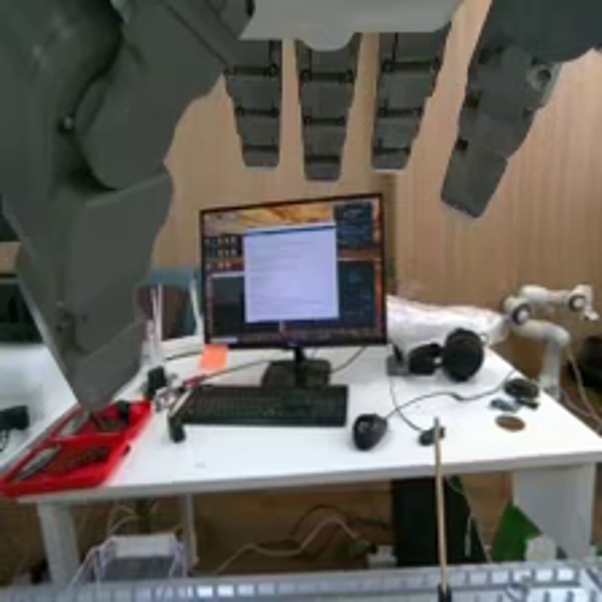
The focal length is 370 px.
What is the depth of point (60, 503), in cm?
73.7
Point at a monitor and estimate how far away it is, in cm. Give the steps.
Position in the image: (296, 275)
Edge pixels: (204, 276), (382, 269)
Span in pixels = √((382 − 204)² + (276 − 269)²) = 178 px
Actual span ≈ 51.5 cm
Depth = focal length × actual span / span in pixels = 370 × 51.5 / 178 = 107.1 cm
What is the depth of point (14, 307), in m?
1.02
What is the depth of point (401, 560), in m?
1.01
